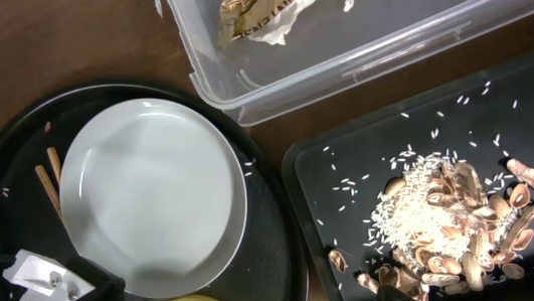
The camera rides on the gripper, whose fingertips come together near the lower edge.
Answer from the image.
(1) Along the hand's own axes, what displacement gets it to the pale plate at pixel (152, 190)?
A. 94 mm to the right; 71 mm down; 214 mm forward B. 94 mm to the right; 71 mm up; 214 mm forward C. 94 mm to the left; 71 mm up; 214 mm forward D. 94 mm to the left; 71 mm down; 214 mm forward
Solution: D
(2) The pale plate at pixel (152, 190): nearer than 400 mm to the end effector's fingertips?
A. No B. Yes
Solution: B
